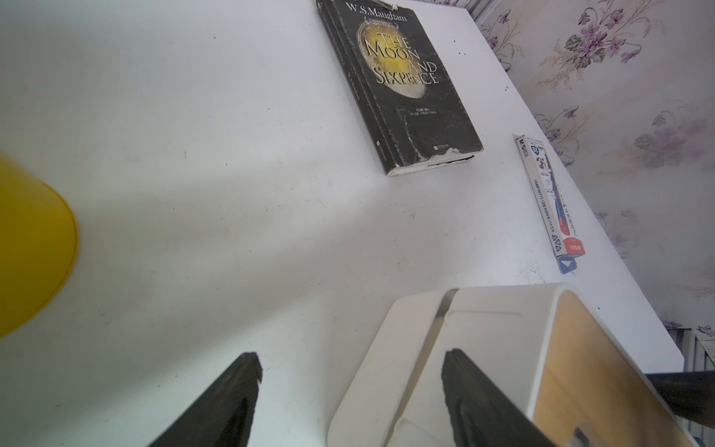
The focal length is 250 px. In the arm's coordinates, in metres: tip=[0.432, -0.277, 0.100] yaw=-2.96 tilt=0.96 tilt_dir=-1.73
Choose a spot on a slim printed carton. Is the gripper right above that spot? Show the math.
Slim printed carton: pixel (550, 201)
Spot straight below the gripper: (296, 351)
Offset right in the picture ≈ 0.351 m
Offset up in the picture ≈ 0.177 m
Picture right, in the arm's axes = (cos(yaw), sin(yaw)) = (cos(-2.96), sin(-2.96)) = (-0.984, -0.181)
Picture up, in the arm's axes = (-sin(yaw), cos(yaw)) = (0.181, -0.984)
Move = offset right × picture right + offset up × picture up = 0.351 × (-0.984, -0.181) + 0.177 × (0.181, -0.984) = (-0.313, -0.238) m
Target = tip + move = (0.432, -0.277) + (-0.313, -0.238) = (0.119, -0.515) m
Distance to move = √((-0.313)² + (-0.238)²) = 0.393 m
Lined up (within 0.02 m)? 0.393 ≥ 0.02, so no
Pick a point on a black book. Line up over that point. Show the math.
Black book: pixel (405, 85)
Spot straight below the gripper: (296, 351)
Offset right in the picture ≈ 0.100 m
Offset up in the picture ≈ 0.261 m
Picture right, in the arm's axes = (cos(yaw), sin(yaw)) = (cos(-2.96), sin(-2.96)) = (-0.984, -0.181)
Picture up, in the arm's axes = (-sin(yaw), cos(yaw)) = (0.181, -0.984)
Move = offset right × picture right + offset up × picture up = 0.100 × (-0.984, -0.181) + 0.261 × (0.181, -0.984) = (-0.051, -0.275) m
Target = tip + move = (0.432, -0.277) + (-0.051, -0.275) = (0.381, -0.552) m
Distance to move = √((-0.051)² + (-0.275)²) = 0.280 m
Lined up before moving (within 0.02 m)? 0.280 ≥ 0.02, so no
